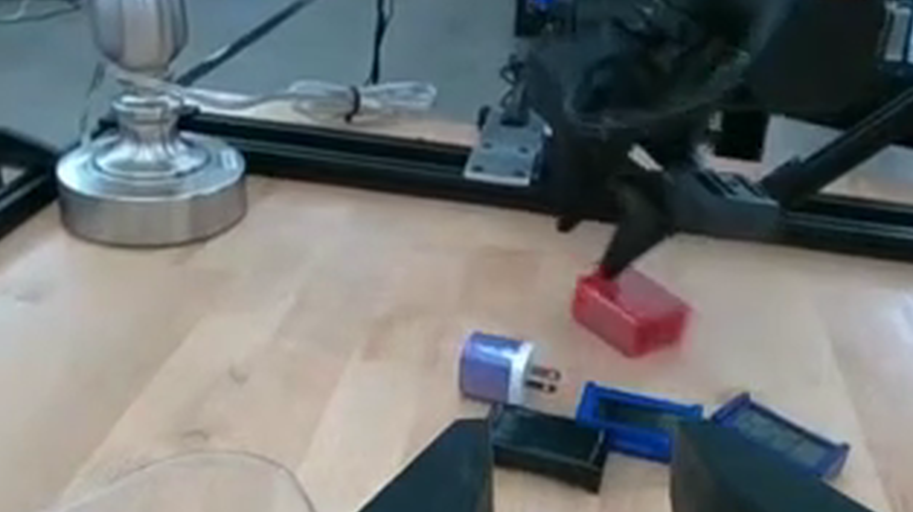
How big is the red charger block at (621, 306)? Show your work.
Real size ≈ 6.8 cm
Endpoints: (578, 280), (676, 339)
Apparent size = √((676 − 578)² + (339 − 280)²) = 114 px
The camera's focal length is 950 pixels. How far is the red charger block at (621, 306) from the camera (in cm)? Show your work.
Distance from the camera = focal length × real size / apparent size = 950 × 6.8 / 114 = 56.7 cm
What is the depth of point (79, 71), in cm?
344.7
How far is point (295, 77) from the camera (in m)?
3.366
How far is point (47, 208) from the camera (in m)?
0.653
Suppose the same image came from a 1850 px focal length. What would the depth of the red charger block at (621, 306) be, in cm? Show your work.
Distance from the camera = focal length × real size / apparent size = 1850 × 6.8 / 114 = 110.4 cm
